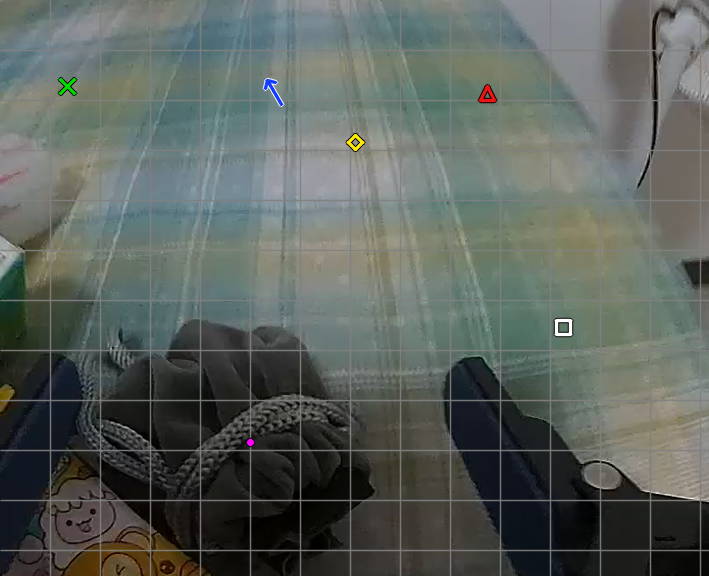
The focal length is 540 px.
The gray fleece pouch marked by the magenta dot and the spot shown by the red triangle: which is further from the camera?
The spot shown by the red triangle.
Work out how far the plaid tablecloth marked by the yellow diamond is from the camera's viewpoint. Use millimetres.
218 mm.
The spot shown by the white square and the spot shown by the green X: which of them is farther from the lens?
The spot shown by the green X.
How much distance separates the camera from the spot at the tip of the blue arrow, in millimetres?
252 mm.
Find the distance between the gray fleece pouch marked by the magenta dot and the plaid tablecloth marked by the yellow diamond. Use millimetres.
150 mm.
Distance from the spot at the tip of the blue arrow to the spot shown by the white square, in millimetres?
182 mm.
